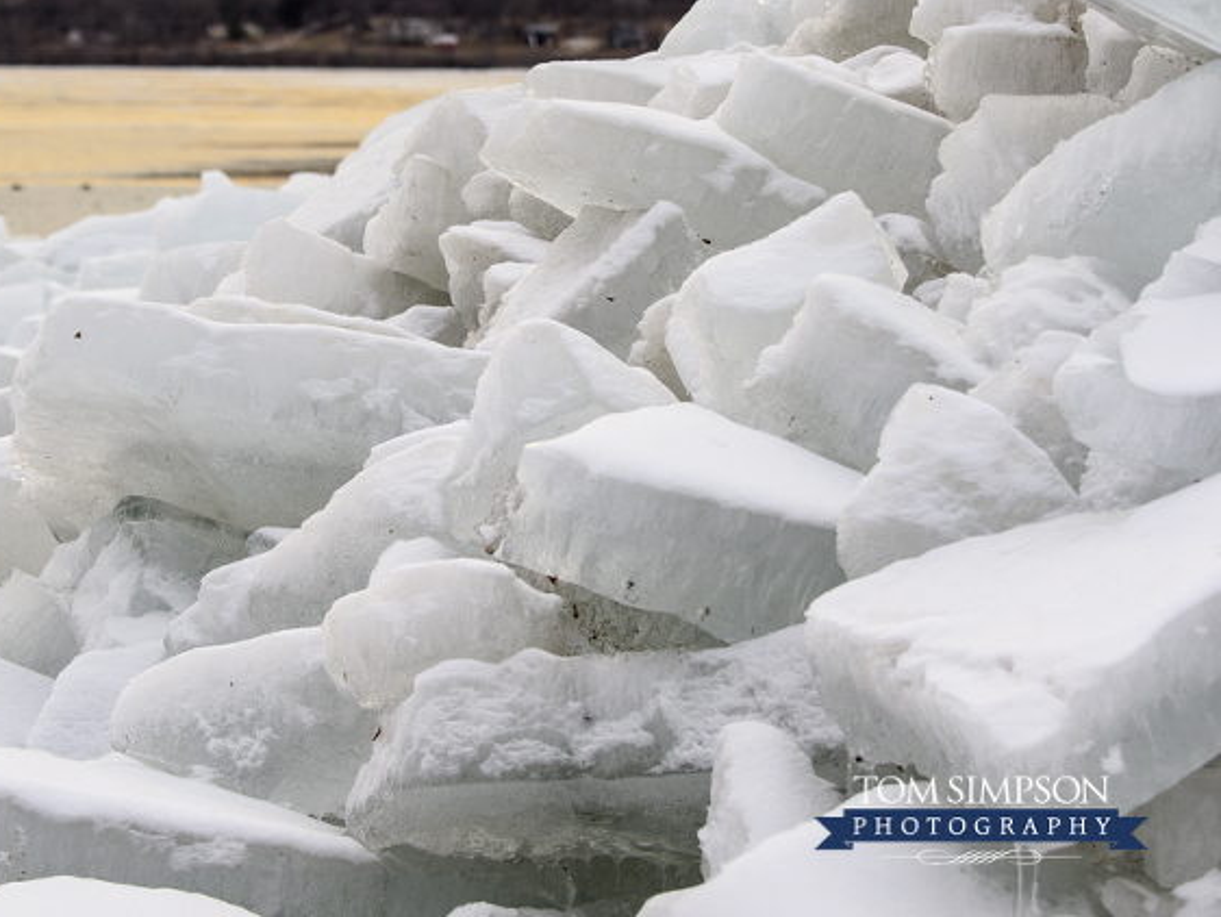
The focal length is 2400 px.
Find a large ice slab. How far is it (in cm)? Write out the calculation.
Location: (576, 752)
Opposite edges: (350, 800), (815, 700)
Size in the image = sqrt((815 - 350)^2 + (800 - 700)^2) = 476 px
Physical size ≈ 63.0 cm
Depth = focal length * physical size / size in the image = 2400 * 63.0 / 476 = 317.6 cm
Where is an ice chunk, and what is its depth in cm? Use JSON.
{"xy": [98, 831], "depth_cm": 319.9}
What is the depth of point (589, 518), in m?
3.167
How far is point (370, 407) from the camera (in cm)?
420.4
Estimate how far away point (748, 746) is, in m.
2.999
